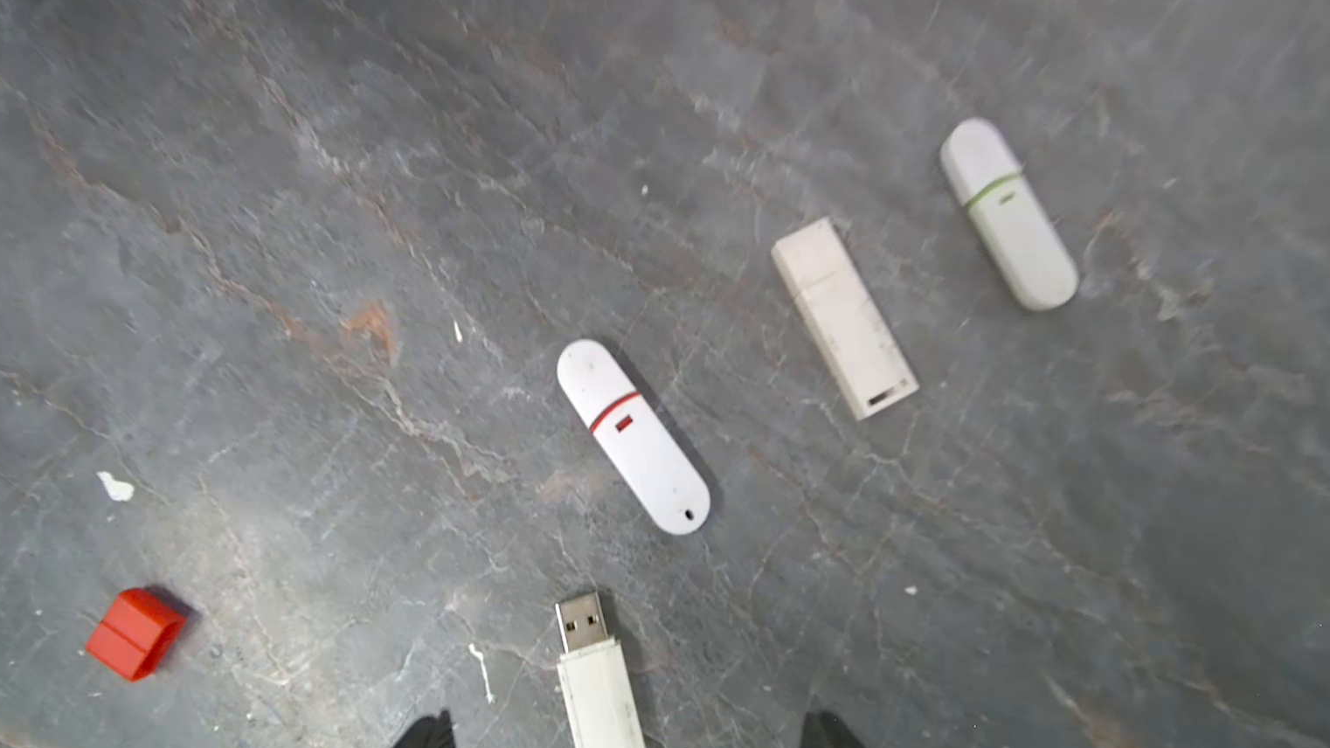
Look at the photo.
If I push the white cap seen at <980, 161> from its left side, will it move toward the centre or away from the centre of the photo?
A) toward the centre
B) away from the centre
B
To shift a digital zoom from framing the red cap seen at <135, 634> to framing the white usb drive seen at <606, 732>, which horizontal direction must the view pan in the image, left or right?
A) left
B) right
B
To start with the rightmost of the two items in the image, which should the arm pick up, the red cap seen at <135, 634> or the white usb drive?
A) the red cap
B) the white usb drive
B
